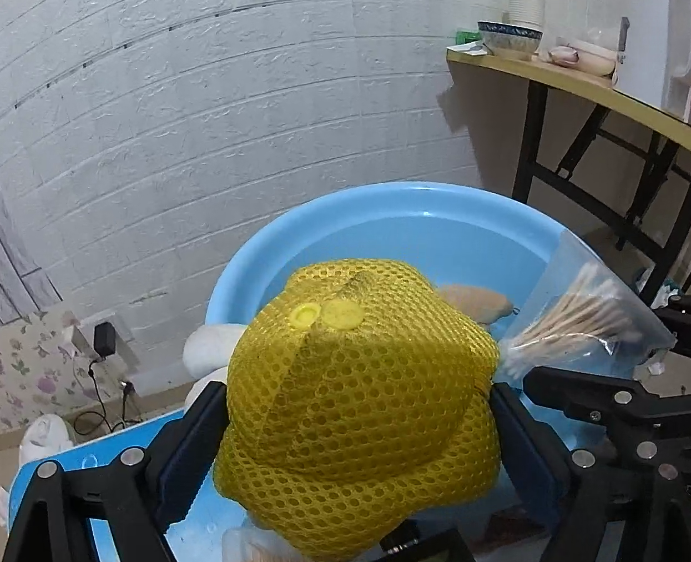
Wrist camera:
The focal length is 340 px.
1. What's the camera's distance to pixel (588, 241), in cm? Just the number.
114.7
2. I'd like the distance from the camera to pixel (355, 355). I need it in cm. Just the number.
8.4
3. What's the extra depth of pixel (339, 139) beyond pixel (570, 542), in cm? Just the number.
55.7
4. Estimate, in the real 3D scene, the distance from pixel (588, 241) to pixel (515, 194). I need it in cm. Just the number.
75.5
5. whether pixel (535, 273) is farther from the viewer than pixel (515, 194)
No
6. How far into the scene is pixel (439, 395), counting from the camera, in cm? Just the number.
8.6
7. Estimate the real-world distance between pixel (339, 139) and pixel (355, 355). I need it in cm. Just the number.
58.3
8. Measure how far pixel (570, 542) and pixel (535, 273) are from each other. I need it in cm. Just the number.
23.0
